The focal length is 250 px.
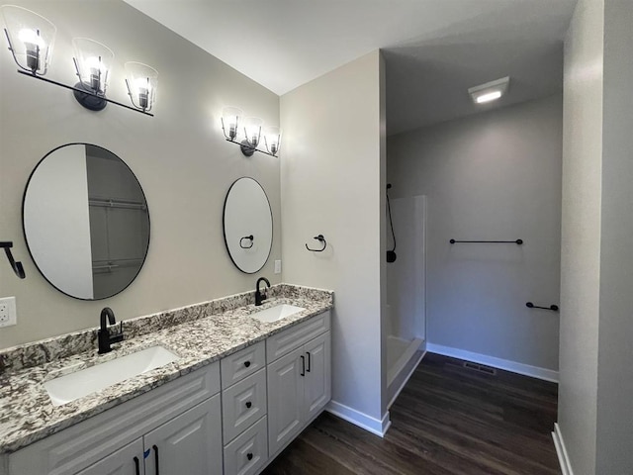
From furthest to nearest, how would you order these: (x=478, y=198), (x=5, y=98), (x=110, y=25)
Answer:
(x=478, y=198), (x=110, y=25), (x=5, y=98)

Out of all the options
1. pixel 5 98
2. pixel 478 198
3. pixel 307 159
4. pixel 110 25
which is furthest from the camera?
pixel 478 198

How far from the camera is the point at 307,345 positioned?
1.73m

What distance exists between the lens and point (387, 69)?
1966mm

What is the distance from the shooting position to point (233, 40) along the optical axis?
5.37 ft

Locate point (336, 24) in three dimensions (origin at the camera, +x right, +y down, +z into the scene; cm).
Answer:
(12, -128, 150)

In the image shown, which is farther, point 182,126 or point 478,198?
point 478,198

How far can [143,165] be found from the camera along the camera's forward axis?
56.6 inches

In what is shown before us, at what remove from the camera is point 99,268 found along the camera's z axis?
127 cm

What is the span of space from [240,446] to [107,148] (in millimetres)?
1698

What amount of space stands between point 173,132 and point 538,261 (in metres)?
3.23

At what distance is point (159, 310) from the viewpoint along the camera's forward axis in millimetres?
1483

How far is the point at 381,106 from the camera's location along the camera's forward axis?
1.75 meters

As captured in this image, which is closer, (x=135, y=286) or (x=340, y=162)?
(x=135, y=286)

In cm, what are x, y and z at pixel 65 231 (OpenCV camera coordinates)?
(-118, -3, 118)

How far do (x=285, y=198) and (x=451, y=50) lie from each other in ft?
5.36

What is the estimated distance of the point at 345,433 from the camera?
1.77m

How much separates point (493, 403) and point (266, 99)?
3.18 metres

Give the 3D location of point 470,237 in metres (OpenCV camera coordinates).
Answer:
(1.66, -0.01, 2.70)

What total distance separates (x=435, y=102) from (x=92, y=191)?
2.76m

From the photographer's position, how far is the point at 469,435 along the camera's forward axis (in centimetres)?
172

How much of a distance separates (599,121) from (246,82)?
7.02 feet
